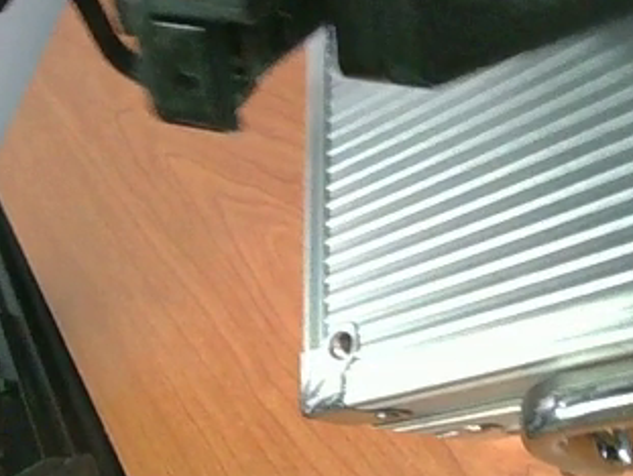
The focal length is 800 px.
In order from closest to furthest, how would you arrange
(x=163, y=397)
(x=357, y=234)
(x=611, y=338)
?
(x=611, y=338)
(x=357, y=234)
(x=163, y=397)

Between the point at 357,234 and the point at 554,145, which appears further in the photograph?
the point at 357,234

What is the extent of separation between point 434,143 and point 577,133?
0.036 metres

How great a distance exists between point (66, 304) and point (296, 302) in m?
0.218

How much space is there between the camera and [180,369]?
1.163 feet

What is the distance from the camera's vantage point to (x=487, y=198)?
0.158m

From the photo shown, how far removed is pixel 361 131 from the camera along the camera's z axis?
195 mm

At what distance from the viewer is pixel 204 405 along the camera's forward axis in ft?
1.091

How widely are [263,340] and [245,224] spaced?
56mm

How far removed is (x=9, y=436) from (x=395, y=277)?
0.347m

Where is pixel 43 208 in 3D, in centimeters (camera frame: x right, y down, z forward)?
(-18.0, -2.0, 54.9)

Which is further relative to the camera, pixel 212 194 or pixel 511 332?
pixel 212 194

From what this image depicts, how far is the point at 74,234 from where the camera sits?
494 millimetres

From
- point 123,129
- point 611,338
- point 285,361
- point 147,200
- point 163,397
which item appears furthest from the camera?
point 123,129

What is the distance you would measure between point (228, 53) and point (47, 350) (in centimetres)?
39.1

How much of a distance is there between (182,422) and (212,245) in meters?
0.077

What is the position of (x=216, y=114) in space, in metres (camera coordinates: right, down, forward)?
(-0.014, -0.018, 0.119)

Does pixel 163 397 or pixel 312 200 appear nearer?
pixel 312 200

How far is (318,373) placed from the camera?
18.1cm

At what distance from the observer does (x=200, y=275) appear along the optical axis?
36.4 centimetres

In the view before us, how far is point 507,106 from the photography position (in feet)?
0.526

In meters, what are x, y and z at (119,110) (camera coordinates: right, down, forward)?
(-0.118, -0.077, 0.492)

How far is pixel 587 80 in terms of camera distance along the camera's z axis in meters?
0.147
